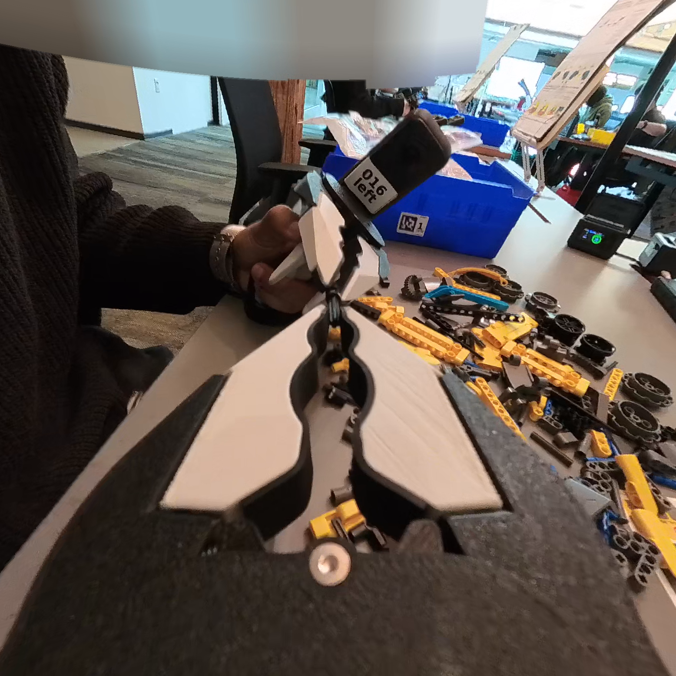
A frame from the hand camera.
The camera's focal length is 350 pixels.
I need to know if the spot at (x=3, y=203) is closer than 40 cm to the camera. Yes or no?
yes
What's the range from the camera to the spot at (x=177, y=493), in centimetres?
about 6.6 cm
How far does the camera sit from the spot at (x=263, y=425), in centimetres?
about 8.0 cm
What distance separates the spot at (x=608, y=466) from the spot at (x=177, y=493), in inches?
about 11.2 in
